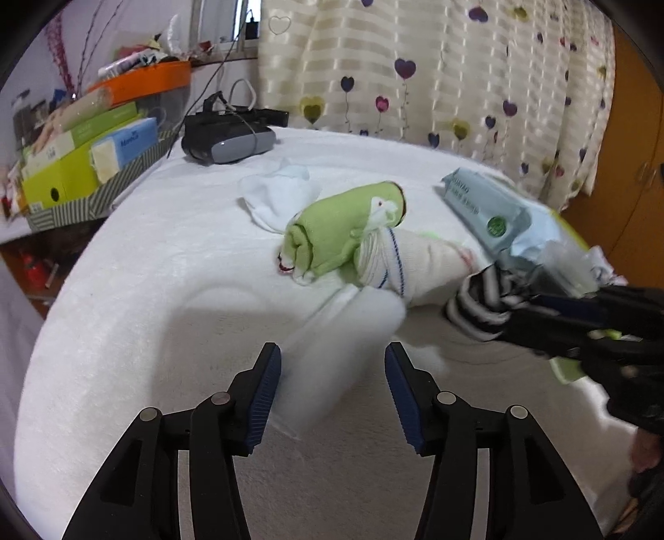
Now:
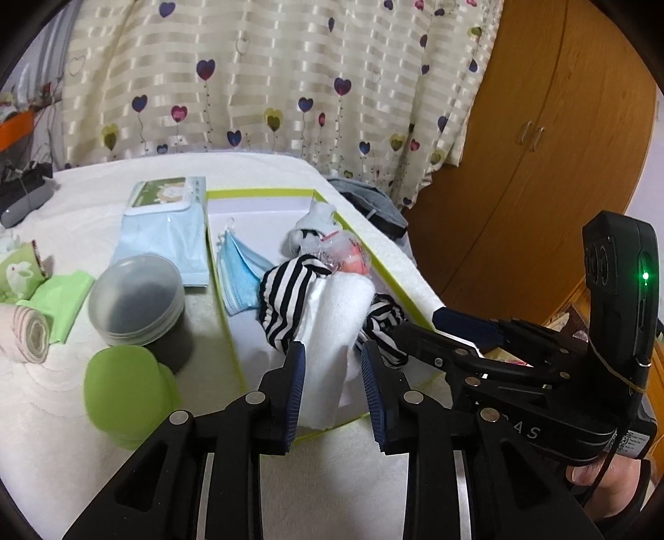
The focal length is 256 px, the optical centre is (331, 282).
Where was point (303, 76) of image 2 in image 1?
[487, 95]
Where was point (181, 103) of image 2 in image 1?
[384, 95]
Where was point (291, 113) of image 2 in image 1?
[475, 126]
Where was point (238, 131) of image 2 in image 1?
[437, 134]
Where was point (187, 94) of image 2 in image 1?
[388, 88]
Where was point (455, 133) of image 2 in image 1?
[589, 165]
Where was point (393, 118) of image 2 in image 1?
[545, 144]
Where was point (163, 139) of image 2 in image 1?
[365, 125]
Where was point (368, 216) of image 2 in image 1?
hidden
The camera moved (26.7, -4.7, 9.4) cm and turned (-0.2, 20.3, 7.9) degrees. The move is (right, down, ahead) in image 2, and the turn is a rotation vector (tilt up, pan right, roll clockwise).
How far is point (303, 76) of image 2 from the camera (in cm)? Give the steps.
In image 1: (487, 95)
Lens distortion: too large to triangulate
Estimated depth ≈ 54.0 cm
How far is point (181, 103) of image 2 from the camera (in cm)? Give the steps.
In image 1: (384, 95)
Lens distortion: too large to triangulate
Estimated depth ≈ 46.2 cm
